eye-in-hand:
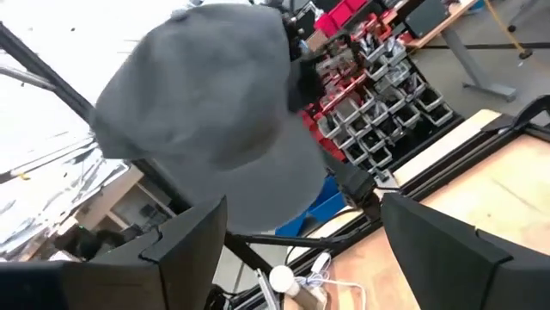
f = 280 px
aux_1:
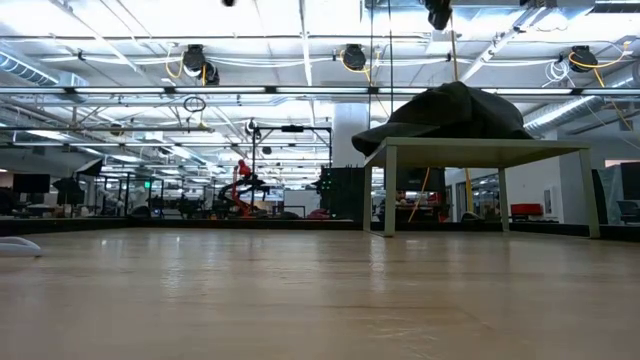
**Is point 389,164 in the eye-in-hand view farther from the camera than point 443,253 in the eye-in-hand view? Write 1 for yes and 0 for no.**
1

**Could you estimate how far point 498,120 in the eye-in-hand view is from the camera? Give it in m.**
around 0.68 metres

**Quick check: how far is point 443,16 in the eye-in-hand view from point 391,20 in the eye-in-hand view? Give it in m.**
around 0.39 metres

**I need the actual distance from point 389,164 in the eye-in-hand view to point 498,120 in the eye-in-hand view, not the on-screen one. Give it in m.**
around 1.85 metres

